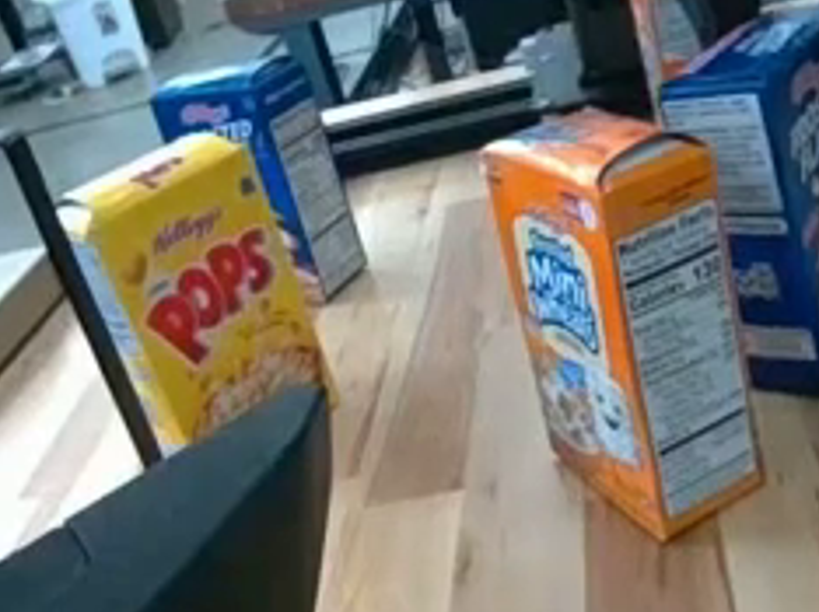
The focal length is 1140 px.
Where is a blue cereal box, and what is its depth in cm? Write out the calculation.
Position in the image: (250, 99)
Edges: (206, 74), (359, 242)
Size in the image = sqrt((359 - 206)**2 + (242 - 74)**2) = 227 px
Actual size ~ 12.0 cm
Depth = focal length * actual size / size in the image = 1140 * 12.0 / 227 = 60.3 cm
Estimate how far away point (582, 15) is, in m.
0.743
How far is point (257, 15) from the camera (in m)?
1.786
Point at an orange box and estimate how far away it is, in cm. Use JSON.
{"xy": [607, 183], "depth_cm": 31.6}
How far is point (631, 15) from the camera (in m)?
0.728
